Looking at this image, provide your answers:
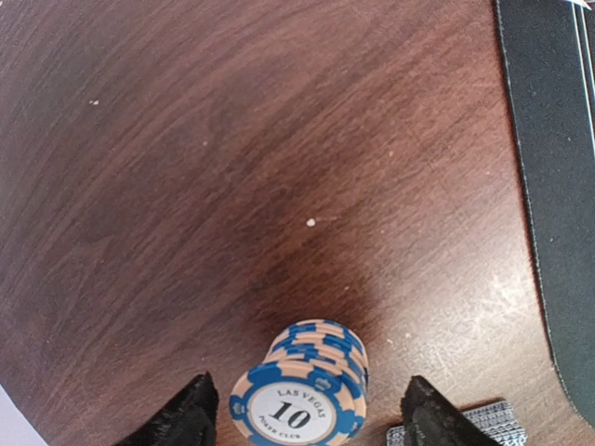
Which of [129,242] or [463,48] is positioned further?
[129,242]

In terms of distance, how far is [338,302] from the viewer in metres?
0.115

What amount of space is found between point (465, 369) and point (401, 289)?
0.051 meters

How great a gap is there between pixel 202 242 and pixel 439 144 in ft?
0.314

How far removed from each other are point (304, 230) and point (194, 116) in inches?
2.37

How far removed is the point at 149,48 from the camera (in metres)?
0.105

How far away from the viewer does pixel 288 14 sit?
0.100 m

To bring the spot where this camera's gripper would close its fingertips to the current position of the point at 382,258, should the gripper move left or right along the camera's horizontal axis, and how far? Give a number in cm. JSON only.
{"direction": "right", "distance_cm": 2.7}

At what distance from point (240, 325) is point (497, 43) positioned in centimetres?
15.6

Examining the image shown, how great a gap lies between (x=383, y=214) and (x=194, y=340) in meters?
0.092

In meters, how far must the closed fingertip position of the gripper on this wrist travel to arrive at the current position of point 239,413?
0.023

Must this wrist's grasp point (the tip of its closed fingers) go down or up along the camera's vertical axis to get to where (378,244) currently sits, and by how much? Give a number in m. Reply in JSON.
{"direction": "up", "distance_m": 0.048}

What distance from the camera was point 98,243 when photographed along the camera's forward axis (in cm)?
11.9

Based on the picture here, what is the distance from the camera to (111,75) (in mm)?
108

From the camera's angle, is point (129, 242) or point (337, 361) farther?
point (129, 242)

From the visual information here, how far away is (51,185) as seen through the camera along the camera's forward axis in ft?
0.386

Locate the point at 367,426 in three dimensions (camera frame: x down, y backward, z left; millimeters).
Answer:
(88, -123, -28)

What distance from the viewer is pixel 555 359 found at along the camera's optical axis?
110 mm

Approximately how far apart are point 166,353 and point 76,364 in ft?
0.225

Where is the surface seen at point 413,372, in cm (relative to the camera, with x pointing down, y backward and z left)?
(5.8, -11.7, -4.5)

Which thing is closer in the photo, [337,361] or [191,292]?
[337,361]

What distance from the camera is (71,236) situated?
12.0 cm

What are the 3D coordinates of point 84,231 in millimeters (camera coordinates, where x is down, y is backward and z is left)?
(0, -119, 102)

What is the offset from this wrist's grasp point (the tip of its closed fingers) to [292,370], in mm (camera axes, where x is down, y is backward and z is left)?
(-13, 9, 5)

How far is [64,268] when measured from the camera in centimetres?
12.3
